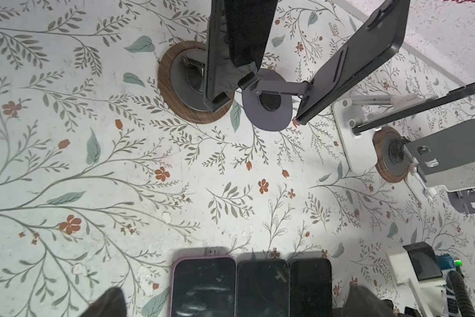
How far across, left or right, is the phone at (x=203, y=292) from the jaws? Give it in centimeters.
Around 3.6 cm to the left.
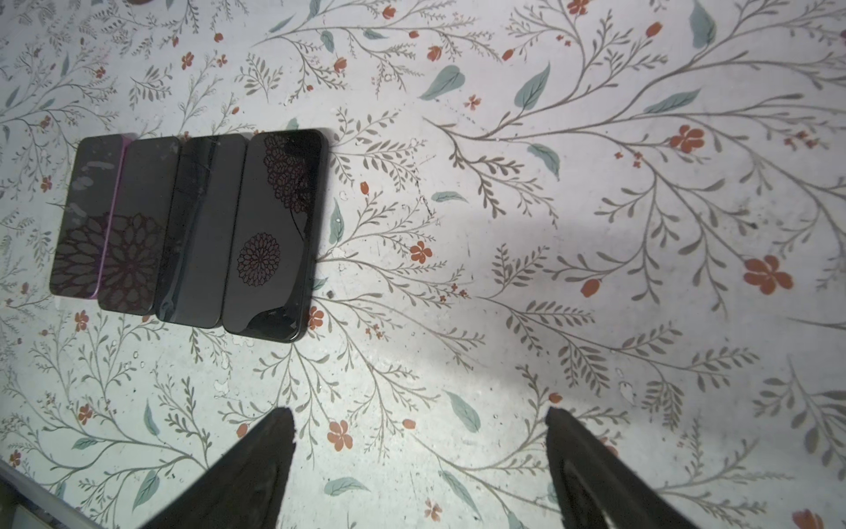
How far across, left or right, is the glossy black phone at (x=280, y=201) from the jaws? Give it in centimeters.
Around 10.2 cm to the left.
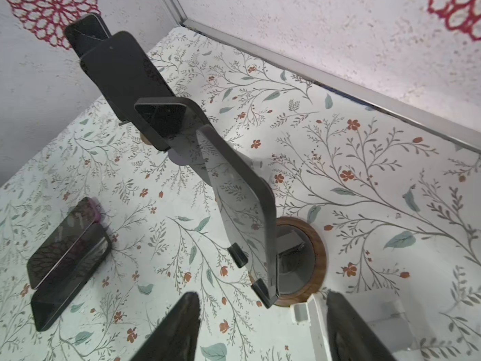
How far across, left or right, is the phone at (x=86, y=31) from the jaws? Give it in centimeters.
Around 25.8 cm to the left.
